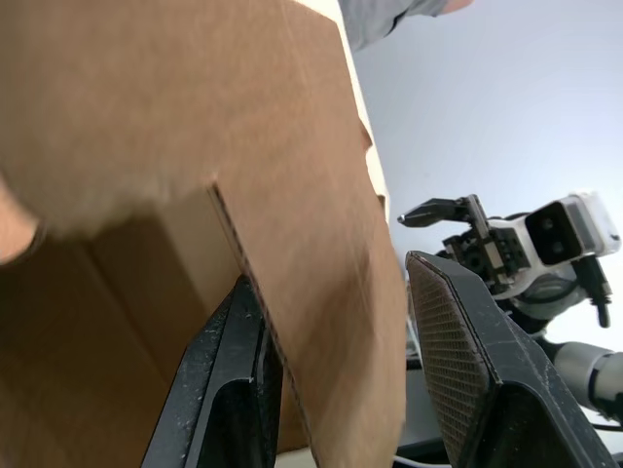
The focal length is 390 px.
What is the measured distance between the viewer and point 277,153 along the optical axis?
6.5 cm

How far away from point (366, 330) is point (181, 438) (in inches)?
1.95

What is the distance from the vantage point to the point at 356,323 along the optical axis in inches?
3.40

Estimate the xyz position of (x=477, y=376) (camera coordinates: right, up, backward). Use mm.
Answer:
(26, -23, -60)

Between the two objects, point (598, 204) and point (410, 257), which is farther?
point (598, 204)

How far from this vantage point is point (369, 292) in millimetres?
95

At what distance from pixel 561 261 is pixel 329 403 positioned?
25.3 centimetres

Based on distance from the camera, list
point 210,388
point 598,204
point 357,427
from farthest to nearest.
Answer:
point 598,204, point 357,427, point 210,388

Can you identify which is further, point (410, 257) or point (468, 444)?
point (410, 257)

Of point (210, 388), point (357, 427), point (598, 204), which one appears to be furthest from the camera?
point (598, 204)

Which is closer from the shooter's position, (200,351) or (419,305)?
(200,351)

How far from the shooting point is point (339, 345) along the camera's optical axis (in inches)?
3.02

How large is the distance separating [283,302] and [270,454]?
2.8 cm

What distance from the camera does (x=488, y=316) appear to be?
0.07 meters

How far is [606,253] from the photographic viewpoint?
245 millimetres

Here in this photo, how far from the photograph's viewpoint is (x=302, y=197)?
7.0 cm

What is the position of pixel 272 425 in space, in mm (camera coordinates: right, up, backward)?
(-7, -34, -67)

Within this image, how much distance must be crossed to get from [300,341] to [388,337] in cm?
4.8

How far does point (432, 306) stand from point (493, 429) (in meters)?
0.03

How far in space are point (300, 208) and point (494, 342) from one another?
39 mm

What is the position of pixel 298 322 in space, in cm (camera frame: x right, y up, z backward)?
(-0.2, -1.5, -6.5)

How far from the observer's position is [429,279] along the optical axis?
81 mm

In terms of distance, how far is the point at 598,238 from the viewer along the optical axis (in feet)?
0.78
